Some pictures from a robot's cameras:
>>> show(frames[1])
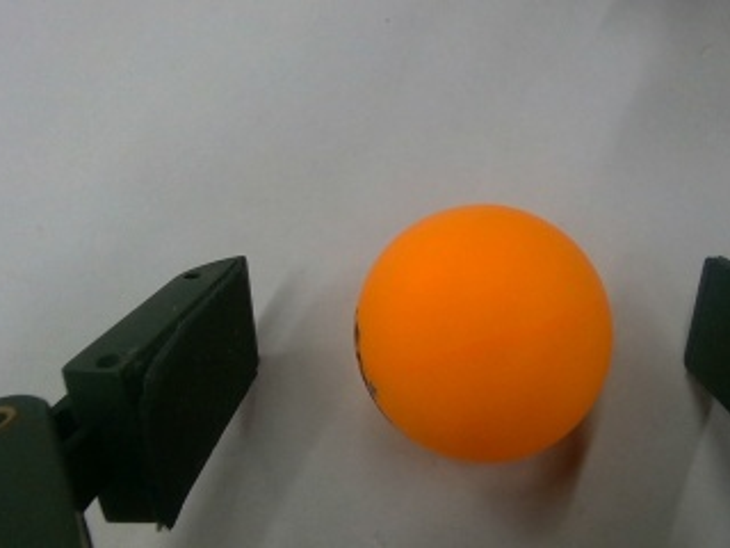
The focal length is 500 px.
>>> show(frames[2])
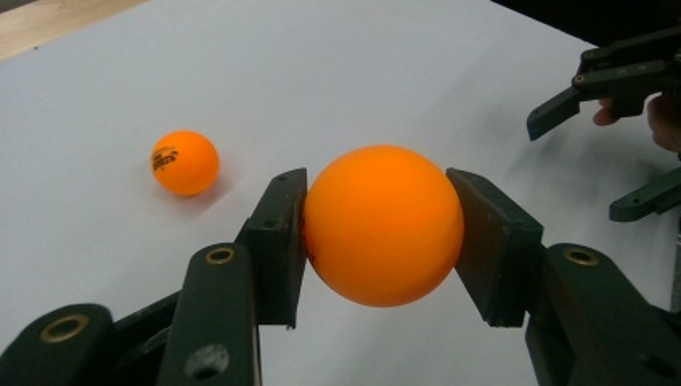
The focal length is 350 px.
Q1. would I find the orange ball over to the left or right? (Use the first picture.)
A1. right

